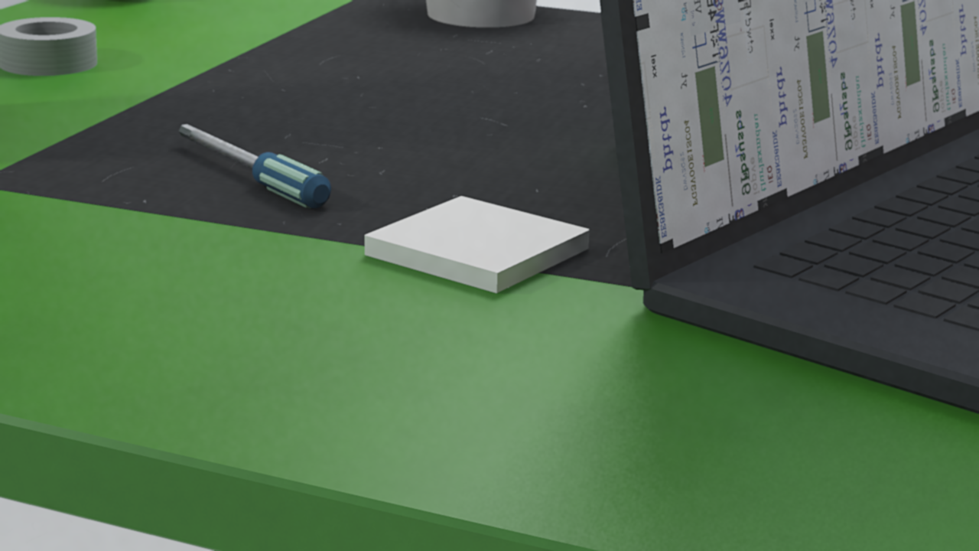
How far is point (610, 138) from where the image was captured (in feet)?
2.84

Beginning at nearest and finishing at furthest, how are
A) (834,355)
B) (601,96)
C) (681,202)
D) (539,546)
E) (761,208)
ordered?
1. (539,546)
2. (834,355)
3. (681,202)
4. (761,208)
5. (601,96)

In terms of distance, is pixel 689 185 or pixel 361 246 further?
pixel 361 246

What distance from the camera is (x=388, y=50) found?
39.93 inches

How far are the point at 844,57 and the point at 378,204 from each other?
0.20 metres

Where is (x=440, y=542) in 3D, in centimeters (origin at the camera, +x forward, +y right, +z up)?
(51.3, -1.4, -7.5)

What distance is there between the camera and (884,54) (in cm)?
78.2

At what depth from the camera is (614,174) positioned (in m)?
0.81

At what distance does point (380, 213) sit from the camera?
753 millimetres

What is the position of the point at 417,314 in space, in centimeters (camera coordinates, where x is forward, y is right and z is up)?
(65.2, -2.6, -1.4)

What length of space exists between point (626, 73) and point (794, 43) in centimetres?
11.5

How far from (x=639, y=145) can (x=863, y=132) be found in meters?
0.16

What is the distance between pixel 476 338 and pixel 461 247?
0.229 feet

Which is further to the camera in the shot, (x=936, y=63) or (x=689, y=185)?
(x=936, y=63)

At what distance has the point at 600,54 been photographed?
1.02m

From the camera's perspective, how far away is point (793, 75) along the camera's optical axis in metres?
0.72

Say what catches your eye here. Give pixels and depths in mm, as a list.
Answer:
- screwdriver [271, 171]: 766 mm
- tile [477, 243]: 699 mm

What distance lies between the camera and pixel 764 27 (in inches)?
27.78
